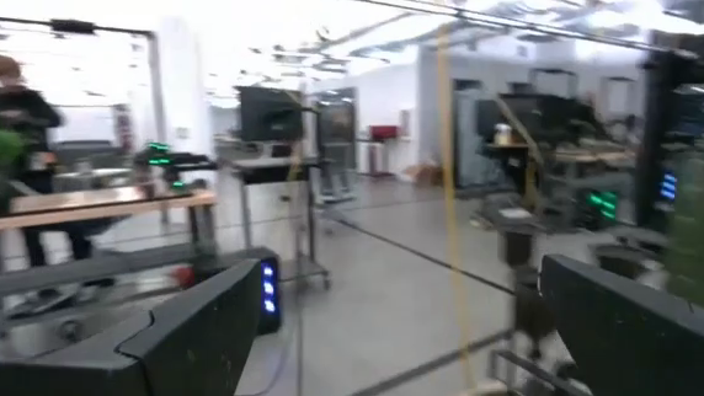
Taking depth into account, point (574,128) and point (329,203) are 2.80 meters apart.
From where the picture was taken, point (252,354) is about 2.20 meters away.
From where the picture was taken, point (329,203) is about 4.14 meters away.
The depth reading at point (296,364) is 2.10 meters.
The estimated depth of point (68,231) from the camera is 2.42 meters.
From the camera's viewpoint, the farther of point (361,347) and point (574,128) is point (574,128).
